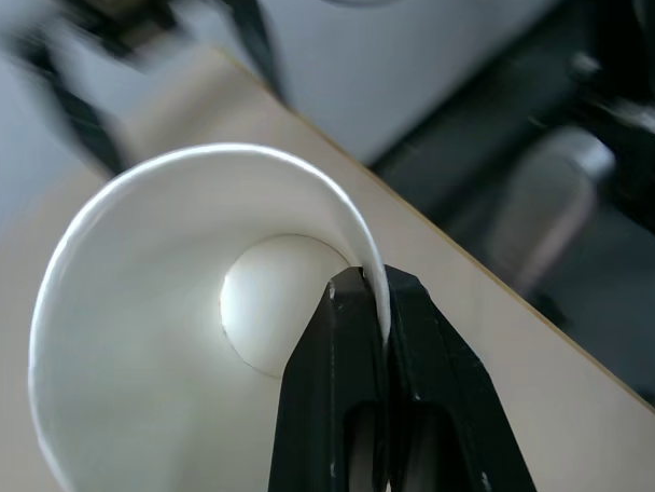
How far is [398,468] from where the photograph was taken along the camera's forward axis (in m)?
0.066

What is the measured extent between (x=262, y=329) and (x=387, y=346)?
8.0 cm

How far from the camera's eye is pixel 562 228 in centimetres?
48.6

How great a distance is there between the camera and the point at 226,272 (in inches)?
5.44

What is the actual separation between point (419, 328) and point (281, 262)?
76mm

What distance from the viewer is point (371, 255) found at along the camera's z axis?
3.01 inches

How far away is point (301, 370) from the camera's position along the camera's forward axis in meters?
0.064

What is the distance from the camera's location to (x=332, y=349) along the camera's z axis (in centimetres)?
6.4

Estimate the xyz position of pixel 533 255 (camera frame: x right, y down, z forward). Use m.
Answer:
(0.265, 0.012, 0.546)

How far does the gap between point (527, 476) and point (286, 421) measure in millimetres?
33

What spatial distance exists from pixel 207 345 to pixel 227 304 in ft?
0.049

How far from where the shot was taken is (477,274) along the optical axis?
0.309m

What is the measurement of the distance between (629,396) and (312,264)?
0.232 metres

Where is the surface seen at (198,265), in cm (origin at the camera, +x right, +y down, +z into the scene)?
(-3.8, 0.6, 12.5)

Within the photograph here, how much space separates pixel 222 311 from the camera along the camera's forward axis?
0.461 feet

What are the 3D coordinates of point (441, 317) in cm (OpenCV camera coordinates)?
(1.9, 1.2, 7.1)

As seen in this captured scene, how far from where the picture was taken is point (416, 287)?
76mm
